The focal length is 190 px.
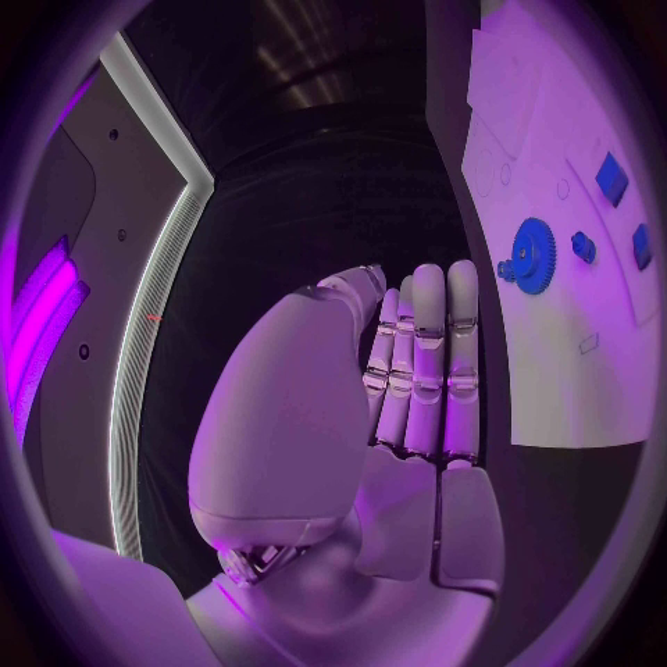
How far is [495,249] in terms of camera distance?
20.1 cm

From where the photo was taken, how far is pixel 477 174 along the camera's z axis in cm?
21.8
